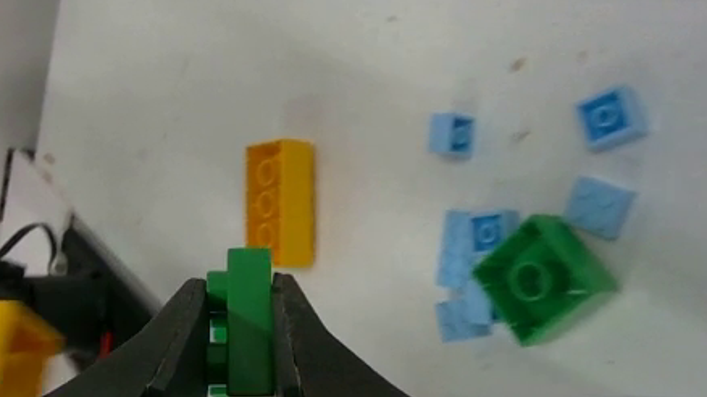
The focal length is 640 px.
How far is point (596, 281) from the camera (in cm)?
19.5
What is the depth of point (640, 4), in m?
0.202
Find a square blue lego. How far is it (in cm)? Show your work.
Location: (601, 204)
Opposite edges: (588, 232), (608, 182)
Size in pixels = √((608 − 588)² + (232 − 182)²) = 54 px
Physical size ≈ 1.7 cm
Depth = focal length × physical size ÷ size in pixels = 640 × 1.7 ÷ 54 = 20.1 cm
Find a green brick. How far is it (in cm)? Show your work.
Location: (543, 275)
Opposite edges: (497, 308), (583, 245)
Size in pixels = √((583 − 497)² + (308 − 245)²) = 107 px
Physical size ≈ 3.4 cm
Depth = focal length × physical size ÷ size in pixels = 640 × 3.4 ÷ 107 = 20.3 cm
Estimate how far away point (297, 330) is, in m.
0.108
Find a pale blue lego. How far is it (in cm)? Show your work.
Location: (452, 129)
Opposite edges: (451, 113), (451, 157)
Size in pixels = 157 − 113 = 44 px
Physical size ≈ 1.7 cm
Depth = focal length × physical size ÷ size in pixels = 640 × 1.7 ÷ 44 = 24.7 cm
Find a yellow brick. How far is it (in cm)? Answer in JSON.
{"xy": [281, 167], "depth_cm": 30.9}
